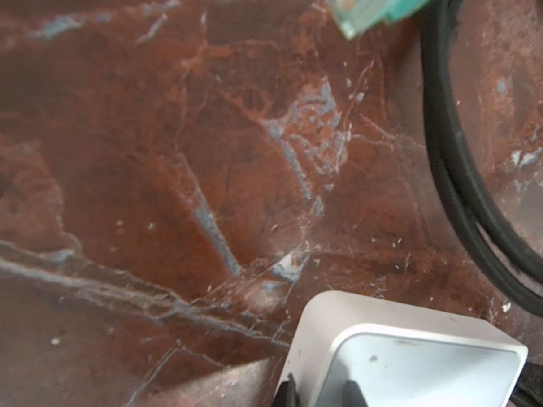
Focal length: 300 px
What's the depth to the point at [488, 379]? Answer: ~0.104 meters
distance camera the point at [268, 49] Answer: ~0.087 meters
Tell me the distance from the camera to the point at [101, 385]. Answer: ~0.093 meters
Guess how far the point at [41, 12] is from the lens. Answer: ~0.076 meters
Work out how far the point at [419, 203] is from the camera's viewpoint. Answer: ~0.109 meters
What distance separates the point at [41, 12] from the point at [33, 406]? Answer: ~0.092 meters
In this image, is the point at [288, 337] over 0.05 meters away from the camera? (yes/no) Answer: yes
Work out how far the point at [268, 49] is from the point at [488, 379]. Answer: ~0.138 meters
